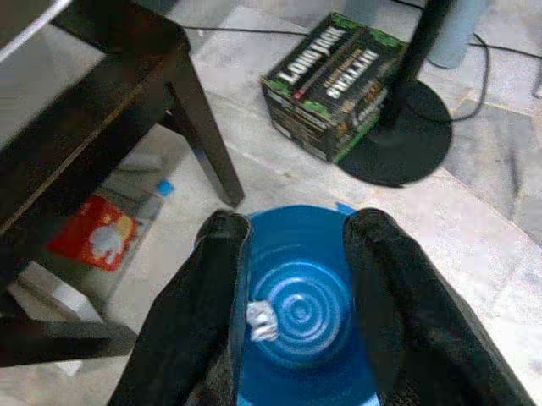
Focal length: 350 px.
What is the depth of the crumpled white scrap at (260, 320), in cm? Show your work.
True size ≈ 6.6 cm
Edge pixels: (260, 301), (262, 340)
Size in the image = sqrt((262 - 260)^2 + (340 - 301)^2) = 39 px
Depth = focal length * true size / size in the image = 350 * 6.6 / 39 = 59.2 cm
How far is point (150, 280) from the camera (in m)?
0.689
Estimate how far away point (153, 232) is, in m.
0.721
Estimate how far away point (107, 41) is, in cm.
34.3
